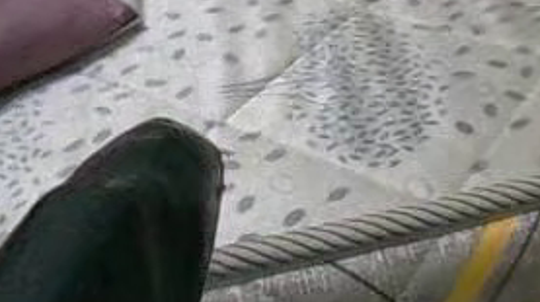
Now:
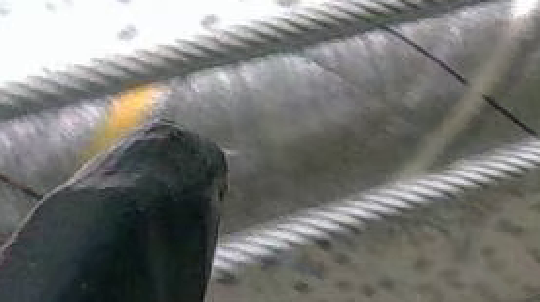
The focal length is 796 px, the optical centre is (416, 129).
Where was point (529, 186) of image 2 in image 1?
out of view
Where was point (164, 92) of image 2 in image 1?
[526, 224]
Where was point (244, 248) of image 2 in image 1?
out of view
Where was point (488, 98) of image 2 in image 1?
out of view
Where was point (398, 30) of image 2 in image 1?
out of view
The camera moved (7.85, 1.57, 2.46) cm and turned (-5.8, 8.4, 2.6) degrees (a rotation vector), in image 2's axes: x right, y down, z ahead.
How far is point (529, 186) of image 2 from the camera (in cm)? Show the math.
Same point in image 1: out of view, so can't triangulate
Depth by eye ≈ 34.3 cm
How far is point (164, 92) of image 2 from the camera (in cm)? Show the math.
Same point in image 1: (526, 224)
Lens distortion: small
Corrected for the turn = (526, 224) rotated by (5.8, -8.4, -2.6) degrees = (411, 140)
Shift in x = 411 - 164 = 247 px
Pixels from centre = 411 - 416 = -5 px
Depth = (focal length * move right - pixels from centre * move ahead) / shift = (796 * 7.85 - (-5) * 2.46) / 247 = (6248.6 - (-12.3)) / 247 = 6260.9 / 247 = 25.3 cm
